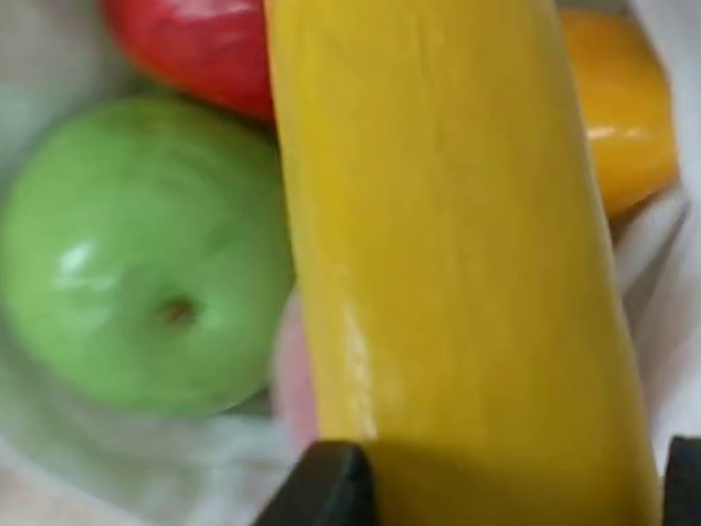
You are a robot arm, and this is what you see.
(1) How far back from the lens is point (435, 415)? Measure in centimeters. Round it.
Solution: approximately 10 centimeters
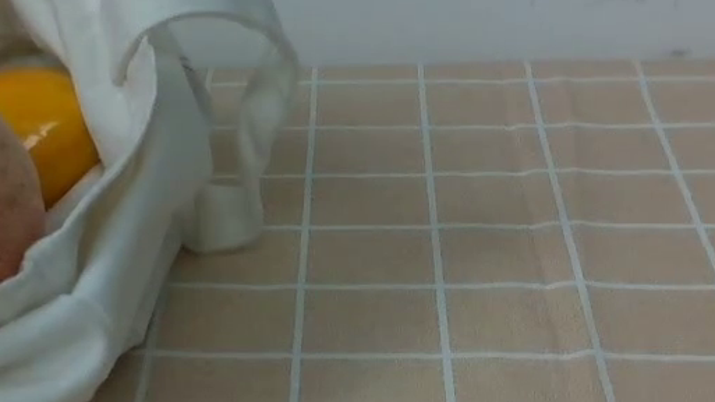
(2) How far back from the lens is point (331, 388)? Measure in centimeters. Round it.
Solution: approximately 40 centimeters
